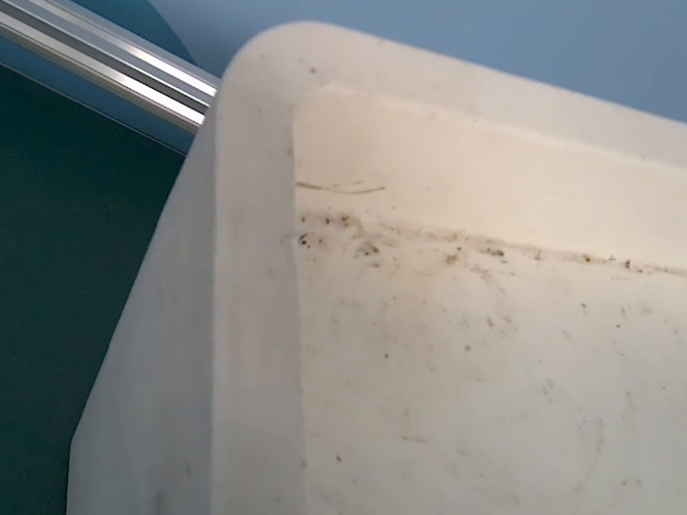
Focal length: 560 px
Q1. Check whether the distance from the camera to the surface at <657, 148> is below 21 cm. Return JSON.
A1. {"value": true}

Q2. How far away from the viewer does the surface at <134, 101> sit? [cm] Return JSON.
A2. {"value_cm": 37.5}

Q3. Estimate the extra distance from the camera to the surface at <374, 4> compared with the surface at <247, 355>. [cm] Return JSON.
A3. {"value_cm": 27.7}

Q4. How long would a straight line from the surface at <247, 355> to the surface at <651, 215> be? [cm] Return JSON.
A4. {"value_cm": 13.0}

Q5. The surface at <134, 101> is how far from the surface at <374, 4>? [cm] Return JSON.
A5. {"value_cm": 17.2}

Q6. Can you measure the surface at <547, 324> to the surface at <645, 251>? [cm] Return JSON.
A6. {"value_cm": 4.3}

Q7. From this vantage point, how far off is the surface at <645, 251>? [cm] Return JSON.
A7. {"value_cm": 18.7}

